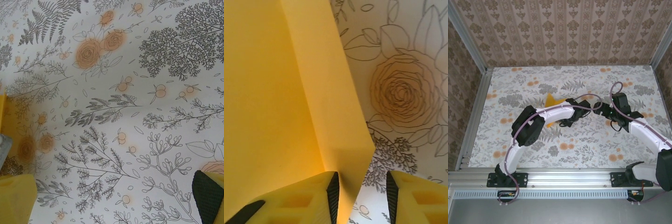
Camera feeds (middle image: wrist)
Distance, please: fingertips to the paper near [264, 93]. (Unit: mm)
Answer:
74 millimetres away.
